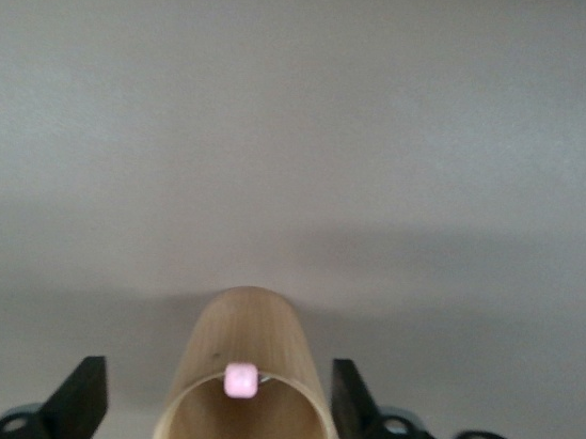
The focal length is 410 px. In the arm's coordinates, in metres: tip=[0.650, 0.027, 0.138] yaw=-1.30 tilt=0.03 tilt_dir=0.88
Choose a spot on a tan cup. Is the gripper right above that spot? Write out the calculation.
Tan cup: at (246, 348)
Spot straight below the gripper: (236, 287)
Error right in the picture ~ 0.009 m
Error up in the picture ~ -0.007 m
Picture right, in the arm's axes = (cos(yaw), sin(yaw)) = (cos(-1.30), sin(-1.30)) = (0.267, -0.964)
Picture up, in the arm's axes = (-sin(yaw), cos(yaw)) = (0.964, 0.267)
Move = error right * picture right + error up * picture up = 0.009 * (0.267, -0.964) + (-0.007) * (0.964, 0.267) = (-0.004, -0.011) m
Goal = tip + move = (0.650, 0.027) + (-0.004, -0.011) = (0.646, 0.016) m
Length of the move = sqrt((-0.004)**2 + (-0.011)**2) = 0.012 m
Lined up (within 0.02 m)? 0.012 < 0.02, so yes
